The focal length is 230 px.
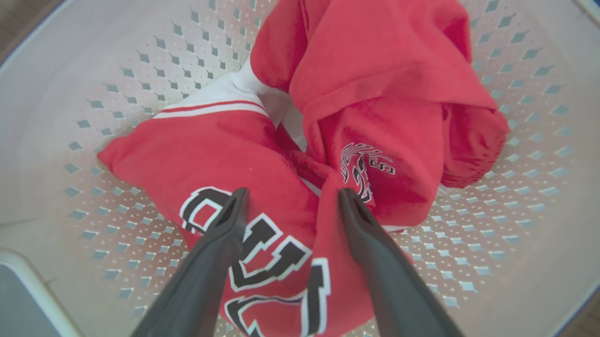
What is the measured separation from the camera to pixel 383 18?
0.310ft

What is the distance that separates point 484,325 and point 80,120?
0.807ft

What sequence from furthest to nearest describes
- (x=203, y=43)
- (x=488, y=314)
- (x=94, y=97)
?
(x=203, y=43) > (x=94, y=97) > (x=488, y=314)

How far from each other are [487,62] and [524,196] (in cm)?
9.0

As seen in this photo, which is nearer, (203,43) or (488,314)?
(488,314)

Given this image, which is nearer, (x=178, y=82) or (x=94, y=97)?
(x=94, y=97)

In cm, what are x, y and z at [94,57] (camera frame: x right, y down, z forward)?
(-11.0, -6.6, 11.5)

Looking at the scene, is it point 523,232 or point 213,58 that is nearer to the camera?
point 523,232

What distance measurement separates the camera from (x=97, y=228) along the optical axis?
139mm

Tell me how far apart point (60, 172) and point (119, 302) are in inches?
3.32

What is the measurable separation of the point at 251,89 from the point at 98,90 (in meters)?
0.092

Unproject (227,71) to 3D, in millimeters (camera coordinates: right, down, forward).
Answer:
(-61, -92, 189)

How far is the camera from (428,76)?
3.82 inches

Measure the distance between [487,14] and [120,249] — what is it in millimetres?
275

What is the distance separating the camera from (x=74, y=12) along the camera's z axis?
0.095 m

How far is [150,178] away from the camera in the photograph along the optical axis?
0.143 meters

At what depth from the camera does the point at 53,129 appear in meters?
0.120

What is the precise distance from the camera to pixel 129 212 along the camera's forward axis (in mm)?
164

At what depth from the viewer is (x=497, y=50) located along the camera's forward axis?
0.451 feet

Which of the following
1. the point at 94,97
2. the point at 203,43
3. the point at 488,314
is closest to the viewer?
the point at 488,314

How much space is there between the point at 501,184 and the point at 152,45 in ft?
0.800

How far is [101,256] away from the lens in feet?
0.432

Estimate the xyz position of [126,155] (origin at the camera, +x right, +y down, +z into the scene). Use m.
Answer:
(-0.117, -0.017, 0.151)
